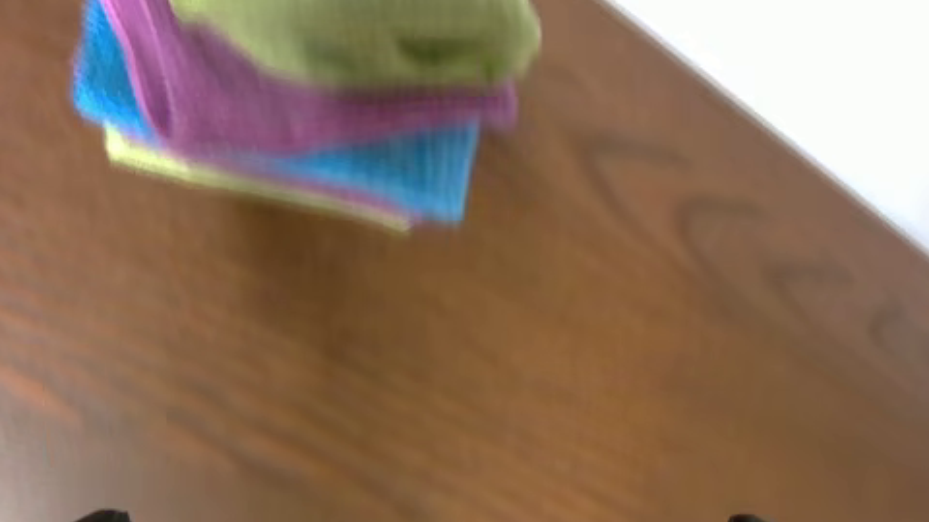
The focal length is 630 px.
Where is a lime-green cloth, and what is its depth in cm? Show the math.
Position in the image: (339, 29)
Edge pixels: (219, 30), (539, 30)
Span in pixels = 539 - 219 = 320 px
Physical span ~ 11.1 cm
Depth = focal length * physical span / span in pixels = 630 * 11.1 / 320 = 21.9 cm
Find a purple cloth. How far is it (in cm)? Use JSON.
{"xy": [217, 107], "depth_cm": 20.3}
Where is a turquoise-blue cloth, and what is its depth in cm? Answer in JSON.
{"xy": [407, 173], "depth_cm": 26.4}
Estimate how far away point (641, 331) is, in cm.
41.1
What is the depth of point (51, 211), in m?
0.268
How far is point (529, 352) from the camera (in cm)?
37.3
